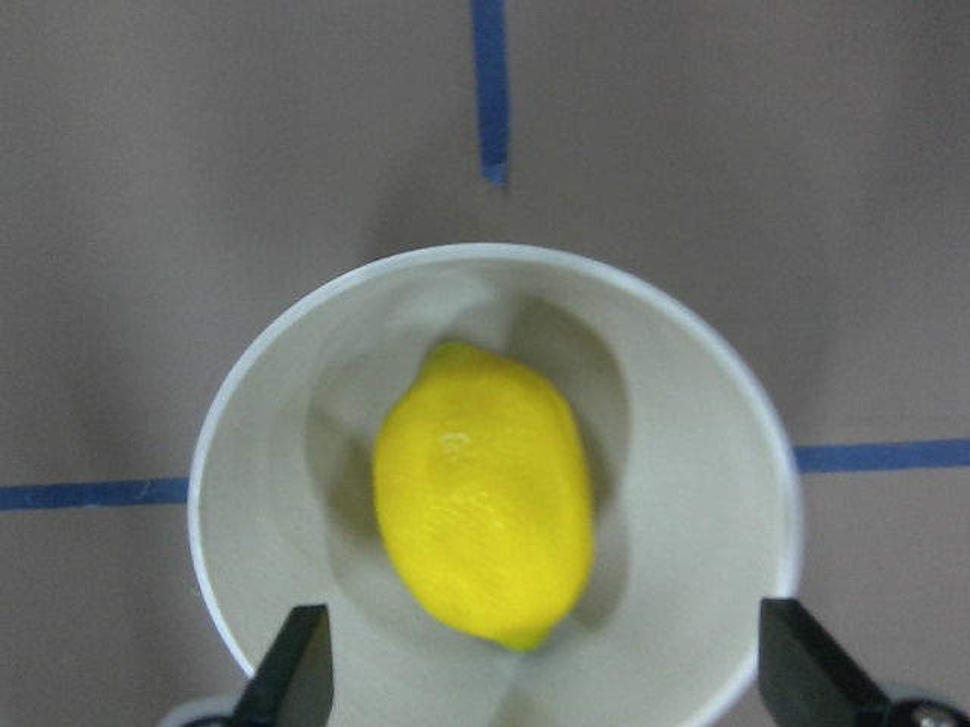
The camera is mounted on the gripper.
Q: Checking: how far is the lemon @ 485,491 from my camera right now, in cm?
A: Its depth is about 18.2 cm.
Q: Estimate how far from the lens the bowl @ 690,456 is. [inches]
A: I'd say 8.3 in.
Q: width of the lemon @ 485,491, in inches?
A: 2.5 in or so.
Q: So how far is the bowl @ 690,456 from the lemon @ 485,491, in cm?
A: Roughly 6.8 cm in a straight line.
